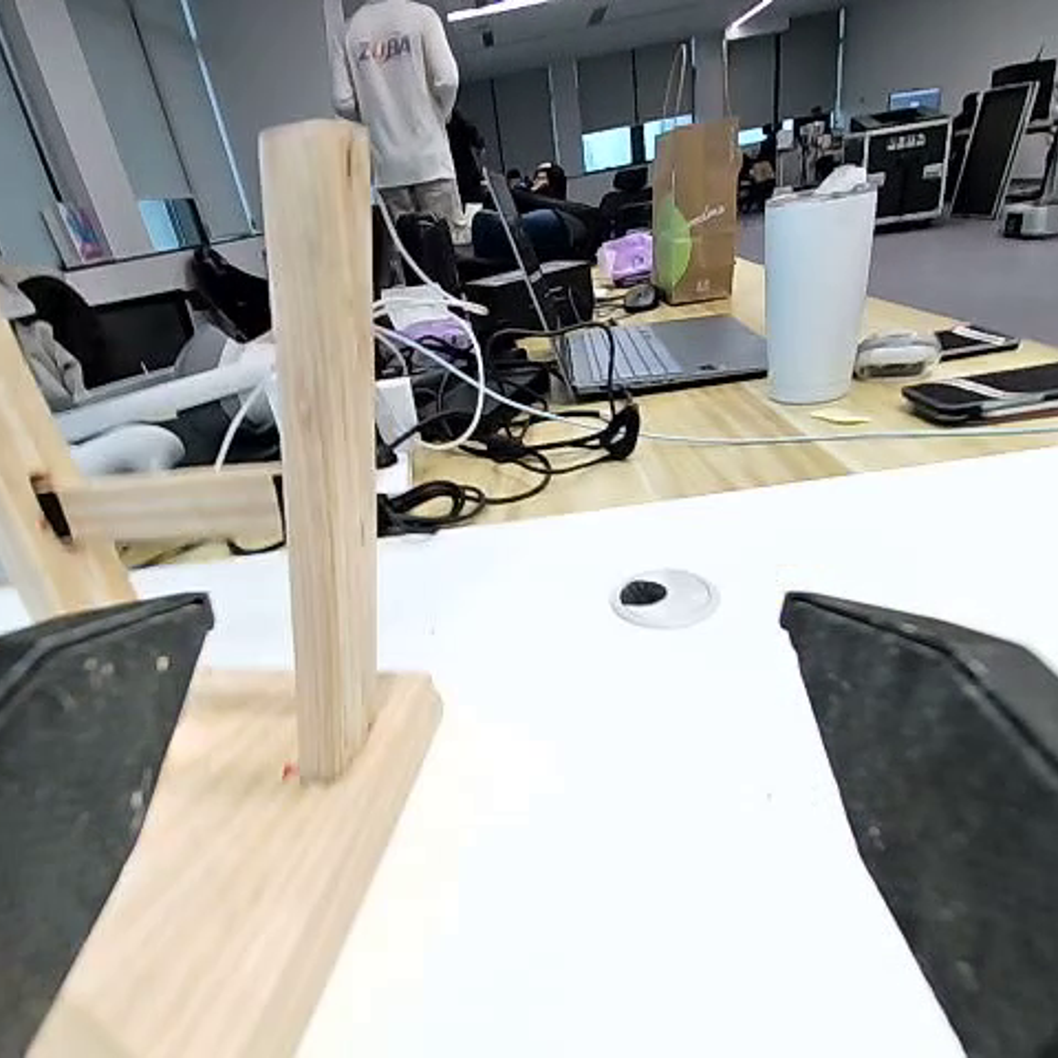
**Question:** So how long's the wooden stick located at (314, 164)?
**Answer:** about 20.8 cm

**Question:** How about the wooden stick located at (314, 164), does it exceed 1.1 cm across? (Y/N)
**Answer:** Y

**Question:** The wooden stick located at (314, 164) — depth?
**Answer:** about 17.6 cm

